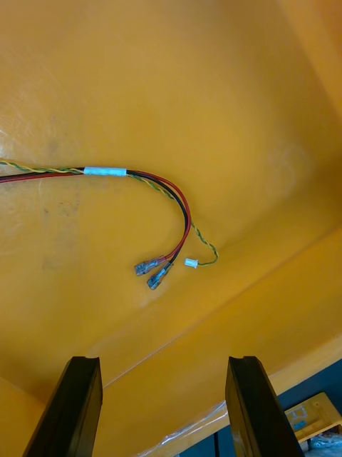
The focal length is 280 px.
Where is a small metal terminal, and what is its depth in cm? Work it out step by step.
Location: (156, 280)
Edges: (148, 287), (172, 263)
Span in the image = sqrt((172 - 148)**2 + (287 - 263)**2) = 34 px
Real span ~ 2.3 cm
Distance from the camera = focal length * real span / span in the image = 280 * 2.3 / 34 = 18.9 cm
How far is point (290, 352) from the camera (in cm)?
16.2
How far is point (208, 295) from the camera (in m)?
0.206
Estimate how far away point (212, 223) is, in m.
0.184
